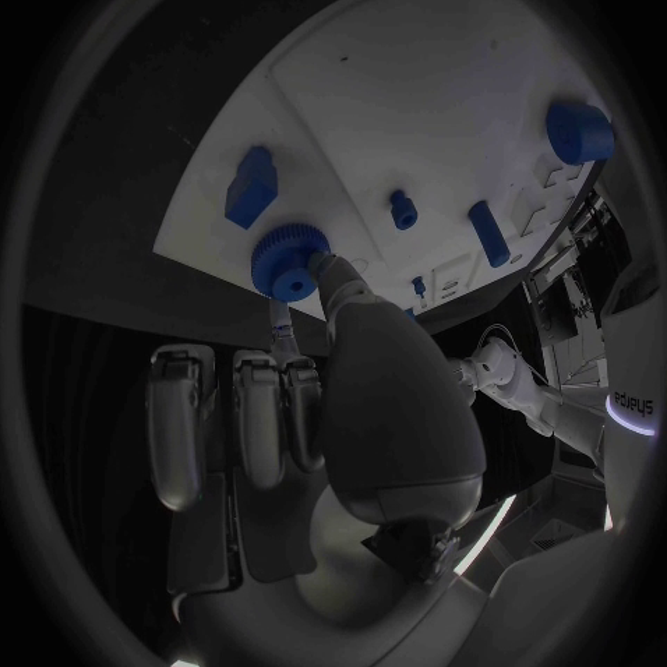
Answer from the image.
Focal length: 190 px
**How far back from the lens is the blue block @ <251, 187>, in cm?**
5.8cm

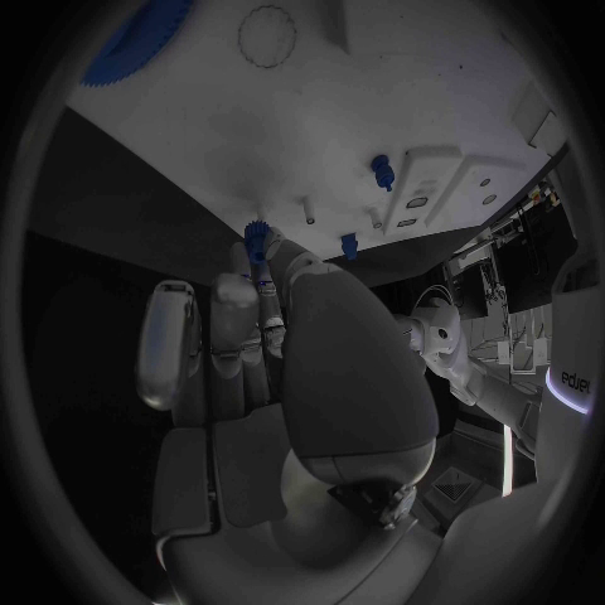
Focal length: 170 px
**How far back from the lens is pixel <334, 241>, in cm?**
22.0cm

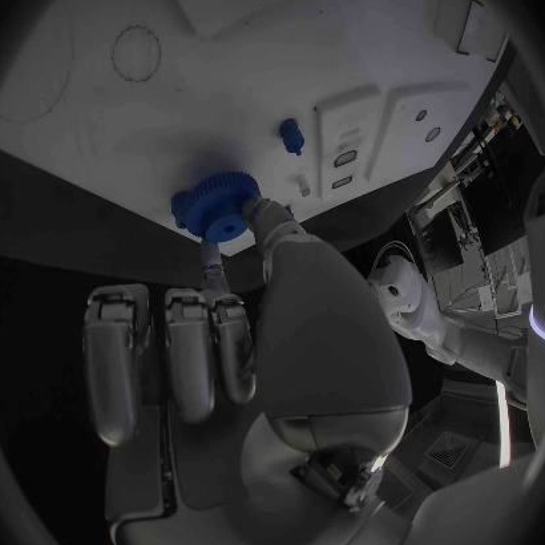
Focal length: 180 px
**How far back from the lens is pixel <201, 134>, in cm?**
9.5cm

